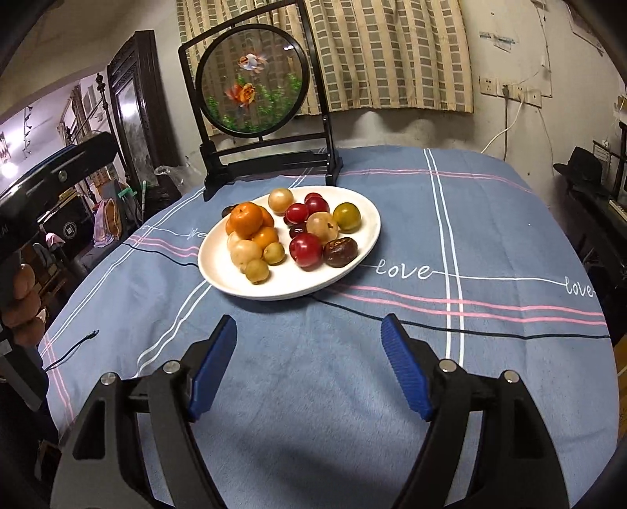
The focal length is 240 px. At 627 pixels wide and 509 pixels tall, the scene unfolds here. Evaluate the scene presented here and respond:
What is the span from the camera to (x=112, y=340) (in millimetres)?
243

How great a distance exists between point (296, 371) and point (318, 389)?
0.087ft

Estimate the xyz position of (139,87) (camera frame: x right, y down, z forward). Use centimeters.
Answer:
(-112.3, -110.8, 97.6)

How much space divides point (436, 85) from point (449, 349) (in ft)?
3.063

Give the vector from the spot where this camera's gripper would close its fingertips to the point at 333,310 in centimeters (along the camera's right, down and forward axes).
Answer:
(2.1, 1.8, 10.5)

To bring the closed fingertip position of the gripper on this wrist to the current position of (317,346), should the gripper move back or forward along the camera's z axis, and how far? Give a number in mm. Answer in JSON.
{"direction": "forward", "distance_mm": 79}

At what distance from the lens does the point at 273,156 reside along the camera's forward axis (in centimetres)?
55.5

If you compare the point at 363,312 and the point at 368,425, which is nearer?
the point at 368,425

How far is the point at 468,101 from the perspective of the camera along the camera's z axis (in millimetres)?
629

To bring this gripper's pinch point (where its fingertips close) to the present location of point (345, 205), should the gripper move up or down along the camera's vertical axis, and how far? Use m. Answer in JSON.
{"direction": "up", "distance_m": 0.104}

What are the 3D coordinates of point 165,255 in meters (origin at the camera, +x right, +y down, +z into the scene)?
(-0.269, -0.001, 0.390)

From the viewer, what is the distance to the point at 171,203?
1470 mm

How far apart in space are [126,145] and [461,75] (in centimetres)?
218.0

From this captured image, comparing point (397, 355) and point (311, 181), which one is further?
point (311, 181)

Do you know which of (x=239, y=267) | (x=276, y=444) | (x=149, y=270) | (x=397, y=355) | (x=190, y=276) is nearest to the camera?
(x=397, y=355)

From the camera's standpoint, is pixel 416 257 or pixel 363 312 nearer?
pixel 363 312

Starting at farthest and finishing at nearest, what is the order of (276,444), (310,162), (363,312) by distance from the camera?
1. (310,162)
2. (363,312)
3. (276,444)

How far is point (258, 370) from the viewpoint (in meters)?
0.200

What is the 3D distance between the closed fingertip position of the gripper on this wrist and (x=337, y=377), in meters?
0.085

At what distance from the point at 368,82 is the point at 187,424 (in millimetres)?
1122

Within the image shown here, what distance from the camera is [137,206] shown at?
62.62 inches

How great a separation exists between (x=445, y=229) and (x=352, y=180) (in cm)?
24.5

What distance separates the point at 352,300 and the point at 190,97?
633 mm

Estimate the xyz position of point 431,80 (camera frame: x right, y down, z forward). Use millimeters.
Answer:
(450, -654, 633)

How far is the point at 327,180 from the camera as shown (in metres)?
0.485

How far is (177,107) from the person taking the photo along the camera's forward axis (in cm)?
123.2

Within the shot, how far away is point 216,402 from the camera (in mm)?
175
